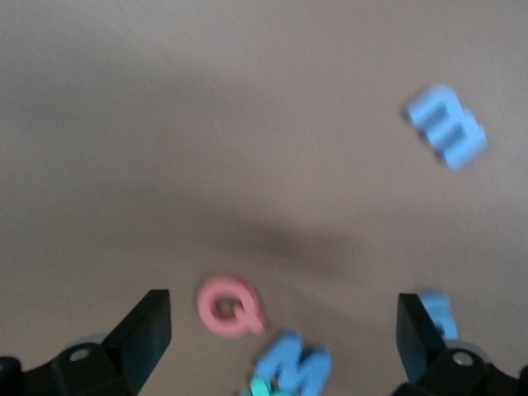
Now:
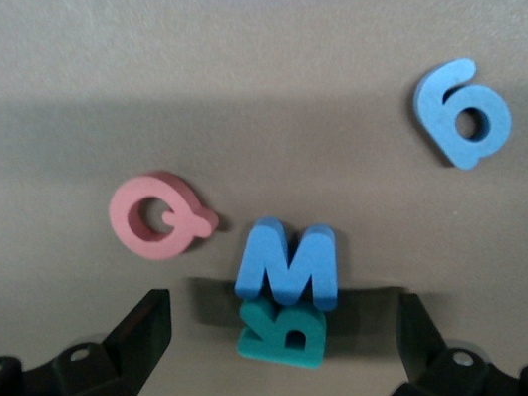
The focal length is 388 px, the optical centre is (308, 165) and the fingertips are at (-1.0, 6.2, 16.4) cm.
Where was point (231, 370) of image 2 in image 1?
out of view
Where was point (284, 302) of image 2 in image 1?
[285, 390]
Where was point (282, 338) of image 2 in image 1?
out of view
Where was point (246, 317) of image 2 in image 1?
[254, 390]
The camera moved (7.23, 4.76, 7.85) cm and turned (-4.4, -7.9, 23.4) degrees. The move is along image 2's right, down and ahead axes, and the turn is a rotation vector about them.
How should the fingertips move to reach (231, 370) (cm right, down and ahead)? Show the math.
Match in image 1: out of view, so can't triangulate
Depth by eye ≈ 16.4 cm
Right of the camera = (x - centre x) * depth / focal length = (231 - 308) * 16.4 / 388 = -3.3 cm
Down from the camera = (y - centre y) * depth / focal length = (370 - 165) * 16.4 / 388 = 8.7 cm
From the fingertips = (right, down, depth) - fingertips = (-3.3, 8.7, 16.4) - (-1.0, 6.2, 16.4) = (-2.3, 2.5, 0.0) cm
Between the fingers? no
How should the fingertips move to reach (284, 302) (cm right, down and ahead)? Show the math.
Match in image 1: (285, 390)
Lens distortion: small
With the camera's turn undone = (285, 390) rotated by (4.4, 7.9, -23.4) degrees = (420, 336)
Parallax in x = 420 - 284 = 136 px
Pixels from centre = 420 - 308 = 112 px
Depth = (focal length * move right - pixels from centre * move ahead) / parallax = (388 * 7.23 - 112 * 7.85) / 136 = (2805.24 - 879.2) / 136 = 1926.04 / 136 = 14.2 cm
Right of the camera = (x - centre x) * depth / focal length = (284 - 308) * 14.2 / 388 = -0.9 cm
Down from the camera = (y - centre y) * depth / focal length = (302 - 165) * 14.2 / 388 = 5.0 cm
From the fingertips = (right, down, depth) - fingertips = (-0.9, 5.0, 14.2) - (-1.0, 6.2, 16.4) = (0.1, -1.2, -2.2) cm
Between the fingers? maybe
